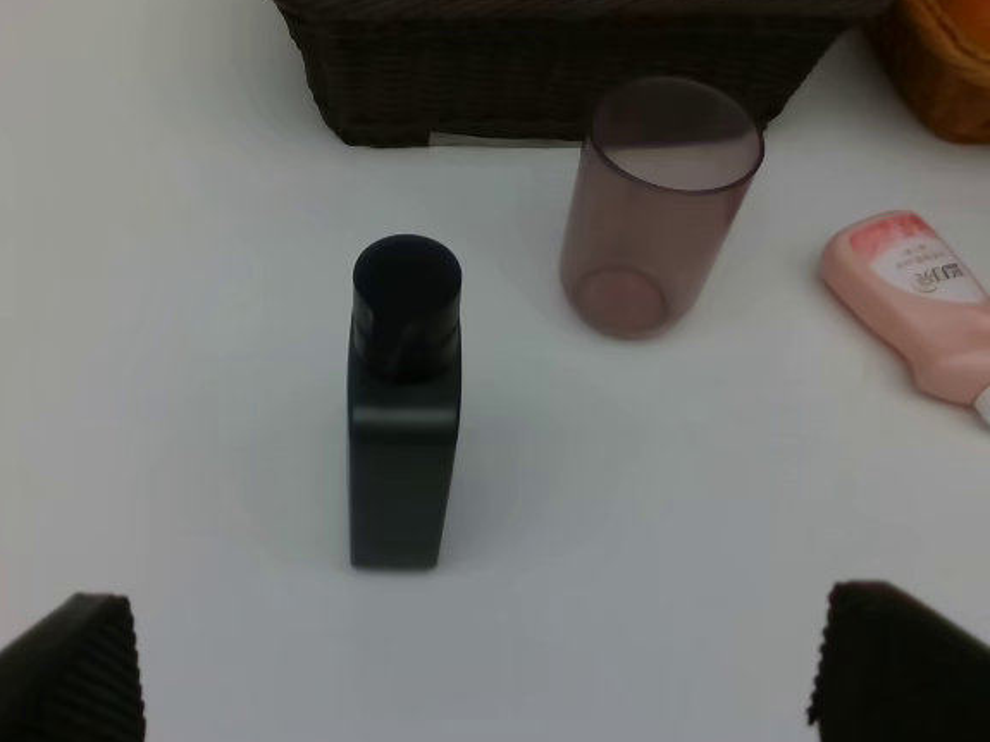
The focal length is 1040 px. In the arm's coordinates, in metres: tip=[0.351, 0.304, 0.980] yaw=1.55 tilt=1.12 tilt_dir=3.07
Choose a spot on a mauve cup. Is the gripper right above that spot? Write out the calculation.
Mauve cup: pixel (674, 150)
Spot straight below the gripper: below the image
Gap right in the image ≈ 0.103 m
Gap up in the image ≈ 0.278 m
Image right, in the arm's axes = (cos(yaw), sin(yaw)) = (cos(1.55), sin(1.55)) = (0.021, 1.000)
Image up, in the arm's axes = (-sin(yaw), cos(yaw)) = (-1.000, 0.021)
Move = gap right × image right + gap up × image up = 0.103 × (0.021, 1.000) + 0.278 × (-1.000, 0.021) = (-0.276, 0.109) m
New position = tip + move = (0.351, 0.304) + (-0.276, 0.109) = (0.075, 0.413) m
Length of the move = √((-0.276)² + 0.109²) = 0.297 m
Lined up (within 0.02 m)? 0.297 ≥ 0.02, so no
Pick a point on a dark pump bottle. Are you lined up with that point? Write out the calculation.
Dark pump bottle: pixel (407, 334)
Spot straight below the gripper: below the image
Gap right in the image ≈ -0.003 m
Gap up in the image ≈ 0.131 m
Image right, in the arm's axes = (cos(yaw), sin(yaw)) = (cos(1.55), sin(1.55)) = (0.021, 1.000)
Image up, in the arm's axes = (-sin(yaw), cos(yaw)) = (-1.000, 0.021)
Move = gap right × image right + gap up × image up = -0.003 × (0.021, 1.000) + 0.131 × (-1.000, 0.021) = (-0.131, 0.000) m
New position = tip + move = (0.351, 0.304) + (-0.131, 0.000) = (0.220, 0.304) m
Length of the move = √((-0.131)² + 0.000²) = 0.131 m
Lined up (within 0.02 m)? 0.131 ≥ 0.02, so no
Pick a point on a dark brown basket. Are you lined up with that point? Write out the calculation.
Dark brown basket: pixel (422, 42)
Spot straight below the gripper: below the image
Gap right in the image ≈ 0.004 m
Gap up in the image ≈ 0.355 m
Image right, in the arm's axes = (cos(yaw), sin(yaw)) = (cos(1.55), sin(1.55)) = (0.021, 1.000)
Image up, in the arm's axes = (-sin(yaw), cos(yaw)) = (-1.000, 0.021)
Move = gap right × image right + gap up × image up = 0.004 × (0.021, 1.000) + 0.355 × (-1.000, 0.021) = (-0.355, 0.011) m
New position = tip + move = (0.351, 0.304) + (-0.355, 0.011) = (-0.004, 0.315) m
Length of the move = √((-0.355)² + 0.011²) = 0.355 m
Lined up (within 0.02 m)? 0.355 ≥ 0.02, so no
